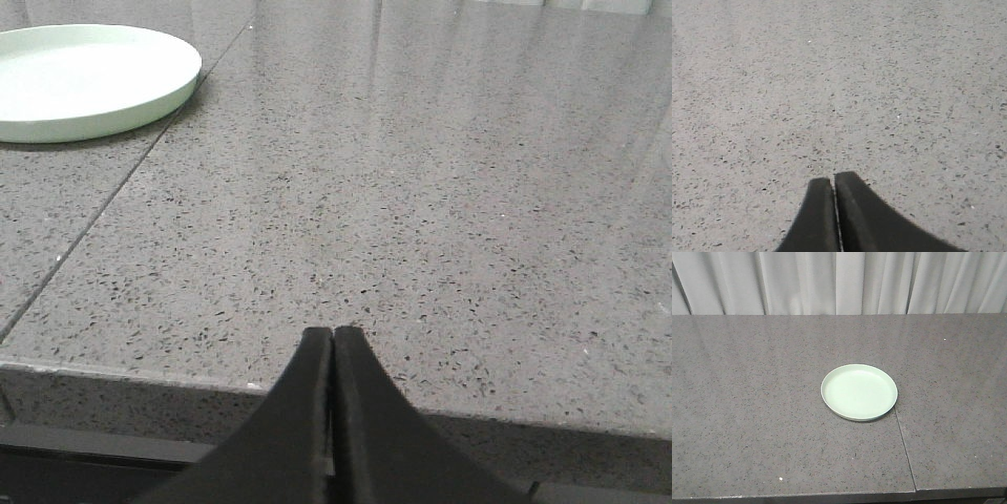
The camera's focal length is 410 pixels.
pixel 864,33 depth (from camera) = 35.9 centimetres.
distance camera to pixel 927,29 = 35.2 centimetres.
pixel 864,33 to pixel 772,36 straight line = 8.5 centimetres.
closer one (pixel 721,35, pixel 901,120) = Pixel 901,120.
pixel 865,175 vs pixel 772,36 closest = Pixel 865,175.
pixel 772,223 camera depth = 19.5 centimetres.
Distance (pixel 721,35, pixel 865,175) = 24.5 centimetres.
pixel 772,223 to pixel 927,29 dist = 22.9 centimetres.
